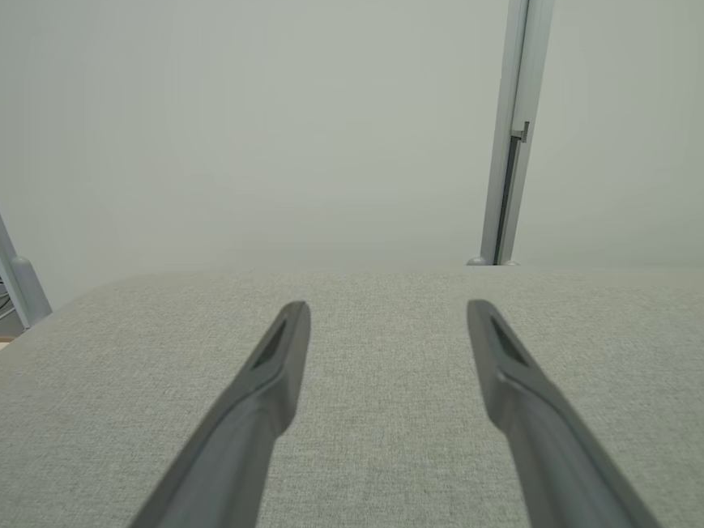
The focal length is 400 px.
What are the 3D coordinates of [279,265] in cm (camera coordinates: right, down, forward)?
(-15.5, 0.3, 87.2)

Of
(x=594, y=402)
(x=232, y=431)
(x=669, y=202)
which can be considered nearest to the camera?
(x=232, y=431)

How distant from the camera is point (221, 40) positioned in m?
0.702

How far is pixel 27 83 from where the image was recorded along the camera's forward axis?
2.511 feet

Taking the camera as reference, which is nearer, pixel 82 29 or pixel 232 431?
pixel 232 431

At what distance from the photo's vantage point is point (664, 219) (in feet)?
2.365

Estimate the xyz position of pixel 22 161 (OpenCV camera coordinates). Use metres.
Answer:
(-0.644, -0.200, 0.832)

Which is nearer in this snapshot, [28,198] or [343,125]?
[343,125]

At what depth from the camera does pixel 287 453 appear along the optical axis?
235mm

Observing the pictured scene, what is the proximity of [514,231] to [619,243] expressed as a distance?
220 millimetres

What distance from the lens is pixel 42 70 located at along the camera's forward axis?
752 mm

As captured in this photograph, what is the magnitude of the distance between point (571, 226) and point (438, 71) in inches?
15.40

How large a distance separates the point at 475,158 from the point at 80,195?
0.786 meters

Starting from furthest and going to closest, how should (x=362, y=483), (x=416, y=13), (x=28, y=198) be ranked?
(x=28, y=198) > (x=416, y=13) > (x=362, y=483)

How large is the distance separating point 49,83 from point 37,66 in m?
0.032

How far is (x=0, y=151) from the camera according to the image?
828 mm

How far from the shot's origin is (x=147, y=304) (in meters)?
0.435

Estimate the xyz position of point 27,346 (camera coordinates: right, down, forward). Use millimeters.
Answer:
(-303, 77, 390)

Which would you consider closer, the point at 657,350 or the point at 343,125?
the point at 657,350

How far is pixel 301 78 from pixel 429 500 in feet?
2.266

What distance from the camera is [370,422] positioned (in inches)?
9.88

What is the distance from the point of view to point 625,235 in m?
0.744

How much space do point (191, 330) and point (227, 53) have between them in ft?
1.778
